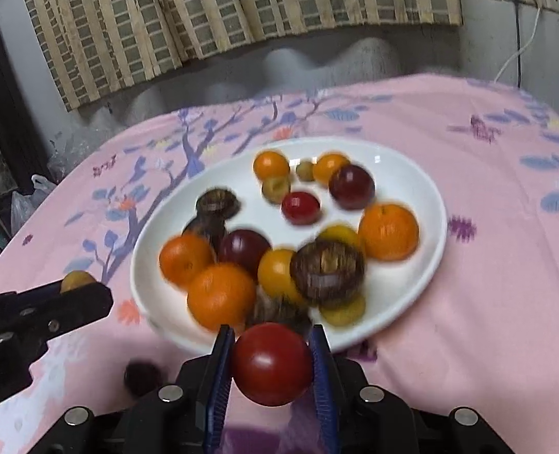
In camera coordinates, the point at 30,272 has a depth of 13.3 inches.
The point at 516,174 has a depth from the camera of 10.1 inches.
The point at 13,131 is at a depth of 42.3 inches.
